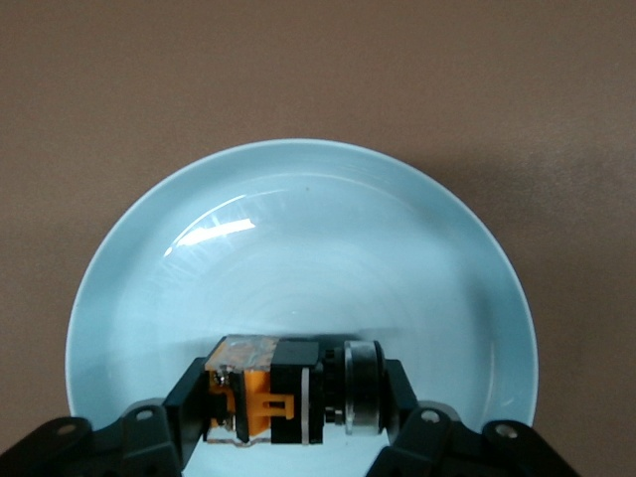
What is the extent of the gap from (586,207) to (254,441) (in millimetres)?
164

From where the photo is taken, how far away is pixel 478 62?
15.8 cm

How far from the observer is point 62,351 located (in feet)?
0.560

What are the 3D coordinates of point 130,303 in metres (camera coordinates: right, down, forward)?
(-0.078, 0.025, 0.158)

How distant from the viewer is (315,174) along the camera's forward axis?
0.154 meters

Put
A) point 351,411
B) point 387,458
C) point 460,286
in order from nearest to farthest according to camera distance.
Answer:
point 387,458 → point 351,411 → point 460,286

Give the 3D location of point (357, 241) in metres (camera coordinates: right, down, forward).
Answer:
(0.015, 0.000, 0.158)

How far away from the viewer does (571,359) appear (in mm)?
167

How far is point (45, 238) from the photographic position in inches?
6.57

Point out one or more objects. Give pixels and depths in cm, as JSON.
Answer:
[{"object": "orange switch", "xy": [288, 391], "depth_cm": 13.4}, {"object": "blue plate", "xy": [298, 199], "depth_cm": 15.6}]

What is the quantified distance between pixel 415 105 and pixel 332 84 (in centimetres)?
3.6

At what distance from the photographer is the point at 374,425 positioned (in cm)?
13.8

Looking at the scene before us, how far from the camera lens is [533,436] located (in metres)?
0.102

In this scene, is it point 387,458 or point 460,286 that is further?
point 460,286

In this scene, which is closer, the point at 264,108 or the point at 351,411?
the point at 351,411

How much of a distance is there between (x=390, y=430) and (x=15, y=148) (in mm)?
192

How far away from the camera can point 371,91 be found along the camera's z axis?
16.0 centimetres
